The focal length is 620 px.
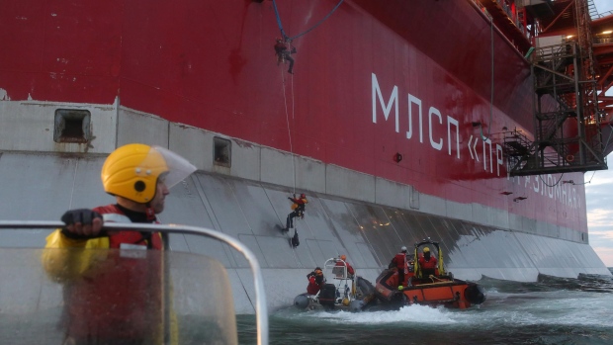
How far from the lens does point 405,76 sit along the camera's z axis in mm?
20422

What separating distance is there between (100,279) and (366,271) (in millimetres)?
13086

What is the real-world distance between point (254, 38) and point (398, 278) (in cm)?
615

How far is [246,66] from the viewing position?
1311cm

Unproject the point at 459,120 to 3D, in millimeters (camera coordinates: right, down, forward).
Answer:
(6159, -2113, 24859)

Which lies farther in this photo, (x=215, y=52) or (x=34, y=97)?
(x=215, y=52)

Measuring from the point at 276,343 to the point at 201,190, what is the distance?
4.07m

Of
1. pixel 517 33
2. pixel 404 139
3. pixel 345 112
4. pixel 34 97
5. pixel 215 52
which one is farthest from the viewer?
pixel 517 33

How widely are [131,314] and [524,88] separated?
31645 mm

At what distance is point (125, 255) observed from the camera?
2.43 m

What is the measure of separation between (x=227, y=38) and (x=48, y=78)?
3816mm

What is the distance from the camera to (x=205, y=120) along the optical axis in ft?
39.3

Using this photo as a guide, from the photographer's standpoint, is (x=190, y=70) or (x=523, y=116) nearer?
(x=190, y=70)

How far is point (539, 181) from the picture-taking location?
3691 cm

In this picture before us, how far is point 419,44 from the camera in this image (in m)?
21.5

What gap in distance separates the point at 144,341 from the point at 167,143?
8895 mm

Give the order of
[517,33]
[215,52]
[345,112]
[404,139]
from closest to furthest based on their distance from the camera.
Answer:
[215,52] → [345,112] → [404,139] → [517,33]

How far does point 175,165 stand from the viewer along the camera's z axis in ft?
9.41

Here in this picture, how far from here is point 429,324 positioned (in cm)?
1072

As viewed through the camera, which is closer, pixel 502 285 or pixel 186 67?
pixel 186 67

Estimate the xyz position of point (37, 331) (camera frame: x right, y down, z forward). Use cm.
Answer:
(-108, 64, 248)

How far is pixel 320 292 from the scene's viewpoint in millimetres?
11484

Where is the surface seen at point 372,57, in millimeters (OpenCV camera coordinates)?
(1968, -3433, 18453)
